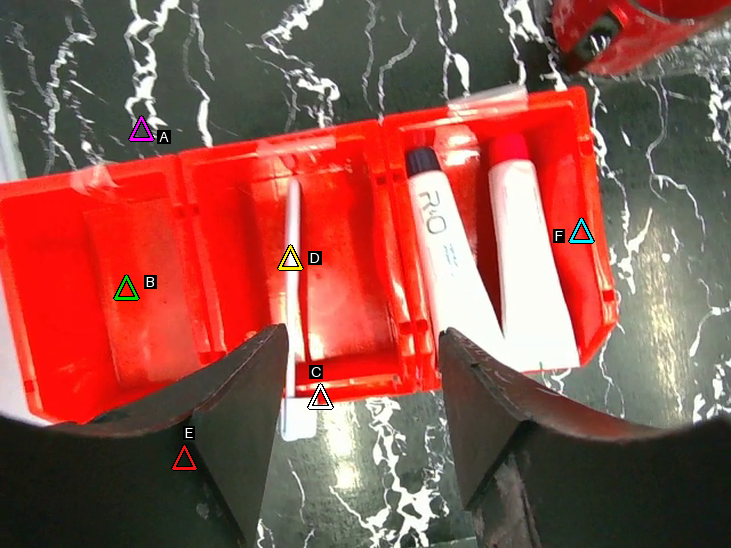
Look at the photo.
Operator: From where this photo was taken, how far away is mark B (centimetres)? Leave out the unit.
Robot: 34.2
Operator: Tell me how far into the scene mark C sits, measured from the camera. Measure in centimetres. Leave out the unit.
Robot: 30.4
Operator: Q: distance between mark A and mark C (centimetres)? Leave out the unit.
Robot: 24.3
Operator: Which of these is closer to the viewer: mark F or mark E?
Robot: mark E
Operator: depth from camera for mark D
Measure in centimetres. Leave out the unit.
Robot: 31.4
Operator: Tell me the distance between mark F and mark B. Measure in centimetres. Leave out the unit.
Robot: 32.7
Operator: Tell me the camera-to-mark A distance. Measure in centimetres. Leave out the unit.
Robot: 33.7
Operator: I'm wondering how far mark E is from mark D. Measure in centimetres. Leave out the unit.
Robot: 25.2
